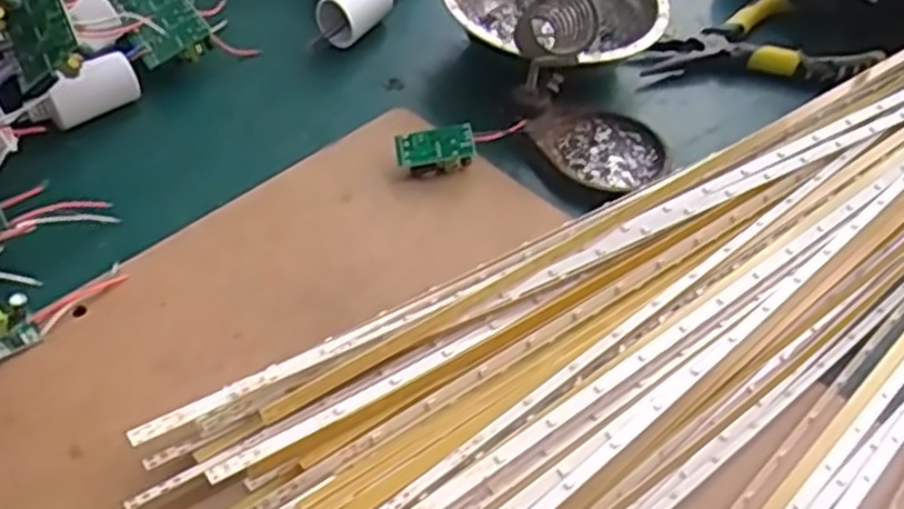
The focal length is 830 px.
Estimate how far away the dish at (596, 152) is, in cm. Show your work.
Endpoints: (526, 132), (665, 166)
True size ≈ 7.7 cm
Apparent size = √((665 - 526)² + (166 - 132)²) = 143 px
Distance from the camera = focal length · true size / apparent size = 830 · 7.7 / 143 = 44.7 cm
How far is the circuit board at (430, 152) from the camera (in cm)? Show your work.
Endpoints: (396, 158), (475, 144)
True size ≈ 4.1 cm
Apparent size = √((475 - 396)² + (158 - 144)²) = 80 px
Distance from the camera = focal length · true size / apparent size = 830 · 4.1 / 80 = 42.5 cm
